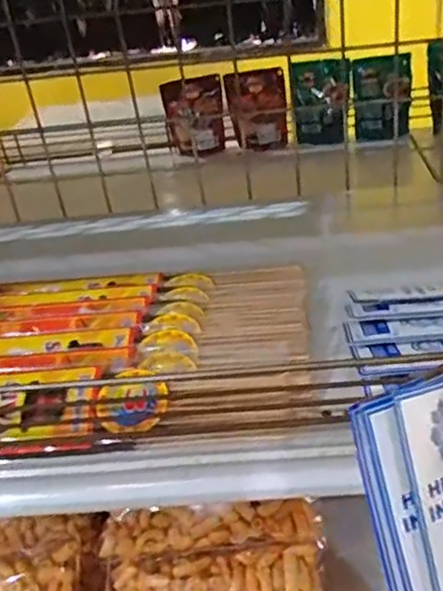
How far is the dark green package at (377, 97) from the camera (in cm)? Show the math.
Endpoints: (381, 55), (381, 140)
True size ~ 12.5 cm
Size in the image = 140 - 55 = 85 px
Focal length ~ 630 px
Depth = focal length * true size / size in the image = 630 * 12.5 / 85 = 92.6 cm
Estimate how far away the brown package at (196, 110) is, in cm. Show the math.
Endpoints: (192, 78), (191, 156)
True size ~ 11.8 cm
Size in the image = sqrt((192 - 191)**2 + (156 - 78)**2) = 78 px
Depth = focal length * true size / size in the image = 630 * 11.8 / 78 = 95.3 cm
